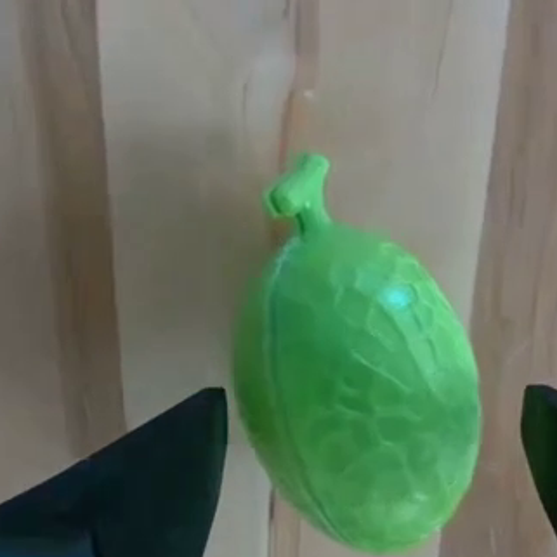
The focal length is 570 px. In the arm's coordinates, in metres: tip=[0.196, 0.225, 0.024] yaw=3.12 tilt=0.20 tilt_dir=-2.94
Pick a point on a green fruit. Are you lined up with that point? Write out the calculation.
Green fruit: pixel (354, 361)
Going straight down, the gripper lands at: (378, 410)
Error right in the picture ≈ -0.007 m
Error up in the picture ≈ 0.015 m
Picture right, in the arm's axes = (cos(yaw), sin(yaw)) = (cos(3.12), sin(3.12)) = (-1.000, 0.022)
Picture up, in the arm's axes = (-sin(yaw), cos(yaw)) = (-0.022, -1.000)
Move = error right × picture right + error up × picture up = -0.007 × (-1.000, 0.022) + 0.015 × (-0.022, -1.000) = (0.007, -0.015) m
New position = tip + move = (0.196, 0.225) + (0.007, -0.015) = (0.203, 0.210) m
Distance to move = √(0.007² + (-0.015)²) = 0.017 m
Lined up (within 0.02 m)? 0.017 < 0.02, so yes
